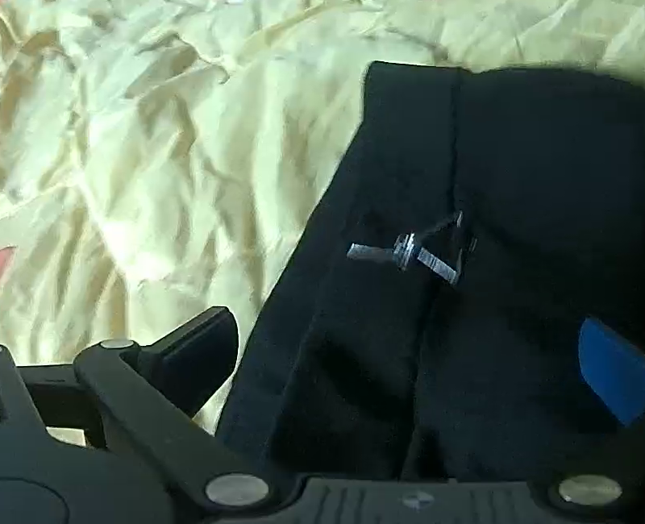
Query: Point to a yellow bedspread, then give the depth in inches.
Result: (x=180, y=85), 13.4 inches
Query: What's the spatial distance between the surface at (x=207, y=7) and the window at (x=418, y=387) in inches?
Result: This photo doesn't show any window.
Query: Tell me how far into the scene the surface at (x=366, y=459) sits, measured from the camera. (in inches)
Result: Roughly 6.9 inches from the viewpoint.
